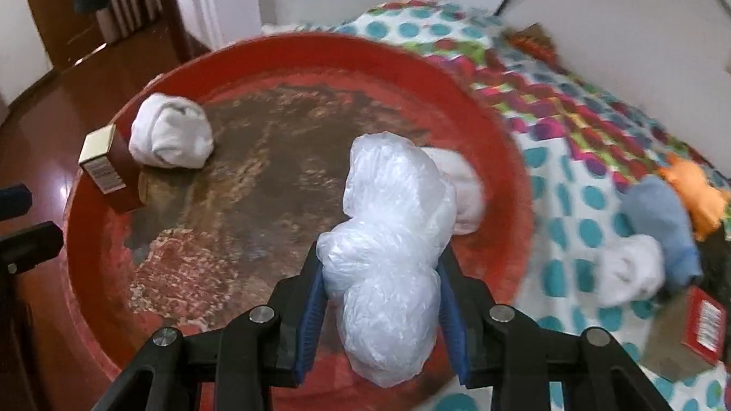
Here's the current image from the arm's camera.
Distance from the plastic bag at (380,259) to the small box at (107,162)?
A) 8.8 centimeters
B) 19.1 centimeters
B
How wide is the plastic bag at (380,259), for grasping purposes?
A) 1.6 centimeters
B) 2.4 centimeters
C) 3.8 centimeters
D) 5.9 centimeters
C
